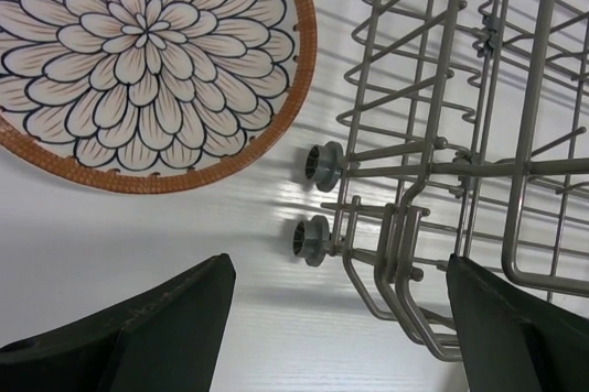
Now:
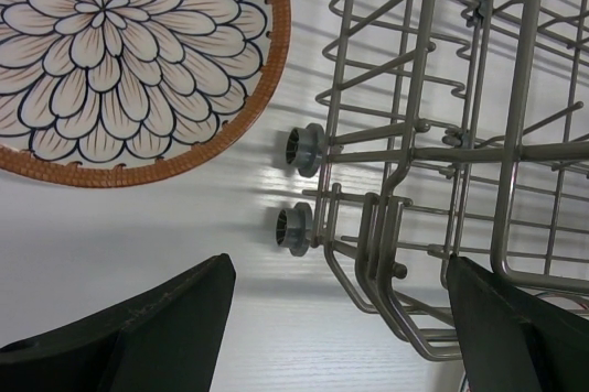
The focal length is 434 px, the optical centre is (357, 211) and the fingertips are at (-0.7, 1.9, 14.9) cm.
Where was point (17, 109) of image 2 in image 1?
[64, 119]
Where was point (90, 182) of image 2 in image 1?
[128, 188]
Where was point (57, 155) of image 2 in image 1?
[98, 163]
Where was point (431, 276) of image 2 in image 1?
[440, 293]
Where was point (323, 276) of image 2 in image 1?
[336, 288]
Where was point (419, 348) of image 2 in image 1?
[432, 349]
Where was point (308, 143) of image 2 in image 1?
[327, 160]
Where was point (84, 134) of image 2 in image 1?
[122, 144]
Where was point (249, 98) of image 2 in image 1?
[276, 116]
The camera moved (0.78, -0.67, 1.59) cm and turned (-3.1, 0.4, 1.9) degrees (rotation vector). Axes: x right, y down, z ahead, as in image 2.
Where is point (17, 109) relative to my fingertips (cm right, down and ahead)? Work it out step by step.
Same point in image 1: (64, 119)
Lens distortion: small
With the camera's turn undone = (64, 119) rotated by (3.1, -0.4, -1.9) degrees = (53, 104)
Disparity in x = 53 − 17 = 36 px
Pixels from centre = 53 − 357 = -304 px
Depth = (focal length × move right − pixels from centre × move ahead) ÷ disparity = (434 × 0.78 − (-304) × 1.59) ÷ 36 = (338.52 − (-483.36)) ÷ 36 = 821.88 ÷ 36 = 22.8 cm
Right of the camera ≈ -18.1 cm
Down from the camera ≈ -5.5 cm
From the fingertips = (right, down, depth) − fingertips = (-18.1, -5.5, 22.8) − (-0.7, 1.9, 14.9) = (-17.4, -7.4, 7.9) cm
Is that point where the fingertips would close? no
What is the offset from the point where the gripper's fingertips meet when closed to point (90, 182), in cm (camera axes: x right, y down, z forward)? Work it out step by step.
Same point in image 1: (128, 188)
Lens distortion: small
With the camera's turn undone = (128, 188) rotated by (3.1, -0.4, -1.9) degrees = (122, 172)
Disparity in x = 122 − 90 = 32 px
Pixels from centre = 122 − 357 = -235 px
Depth = (focal length × move right − pixels from centre × move ahead) ÷ disparity = (434 × 0.78 − (-235) × 1.59) ÷ 32 = (338.52 − (-373.65)) ÷ 32 = 712.17 ÷ 32 = 22.3 cm
Right of the camera ≈ -13.9 cm
Down from the camera ≈ -1.5 cm
From the fingertips = (right, down, depth) − fingertips = (-13.9, -1.5, 22.3) − (-0.7, 1.9, 14.9) = (-13.2, -3.4, 7.4) cm
Is that point where the fingertips would close? no
